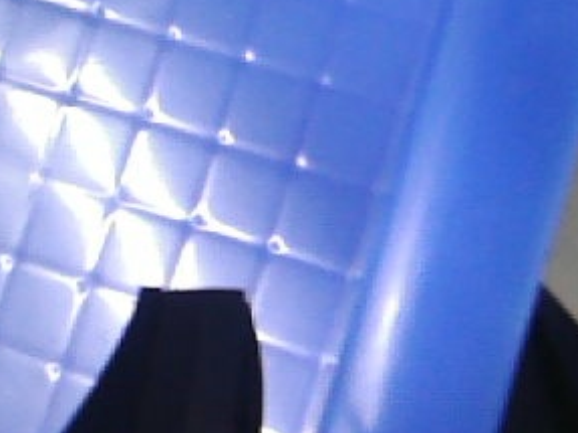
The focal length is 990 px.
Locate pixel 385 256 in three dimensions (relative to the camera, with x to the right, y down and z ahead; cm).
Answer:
(0.9, 0.4, 9.0)

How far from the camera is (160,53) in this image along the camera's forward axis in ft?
0.792

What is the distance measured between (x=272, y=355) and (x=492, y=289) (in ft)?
0.610

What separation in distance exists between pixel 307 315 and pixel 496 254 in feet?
0.582

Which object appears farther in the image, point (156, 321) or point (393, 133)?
point (393, 133)

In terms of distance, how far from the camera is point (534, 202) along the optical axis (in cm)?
8.8

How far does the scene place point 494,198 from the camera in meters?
0.088

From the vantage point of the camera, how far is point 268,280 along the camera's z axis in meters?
0.263

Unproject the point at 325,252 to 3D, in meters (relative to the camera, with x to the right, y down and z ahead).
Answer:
(0.009, 0.009, 0.263)

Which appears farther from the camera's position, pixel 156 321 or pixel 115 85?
pixel 115 85

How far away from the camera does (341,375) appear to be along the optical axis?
0.091m

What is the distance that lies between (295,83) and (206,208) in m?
0.039

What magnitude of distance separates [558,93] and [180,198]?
0.169 metres

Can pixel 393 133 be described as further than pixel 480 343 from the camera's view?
Yes

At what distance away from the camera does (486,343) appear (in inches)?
3.40

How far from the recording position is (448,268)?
0.286 ft

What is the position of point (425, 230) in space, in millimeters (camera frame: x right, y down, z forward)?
(12, 1, 88)

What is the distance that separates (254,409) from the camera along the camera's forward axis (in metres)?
0.102

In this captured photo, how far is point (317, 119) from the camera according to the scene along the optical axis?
256mm
